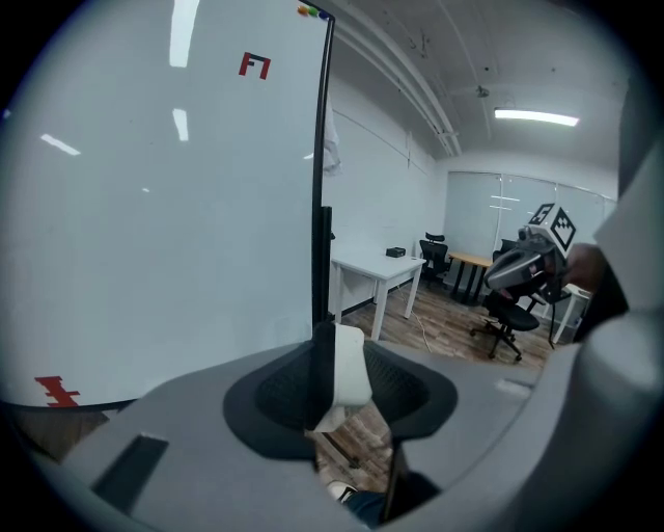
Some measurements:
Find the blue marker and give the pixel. not visible
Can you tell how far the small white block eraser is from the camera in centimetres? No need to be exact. 10 cm
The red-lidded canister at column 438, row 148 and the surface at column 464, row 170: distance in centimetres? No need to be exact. not found
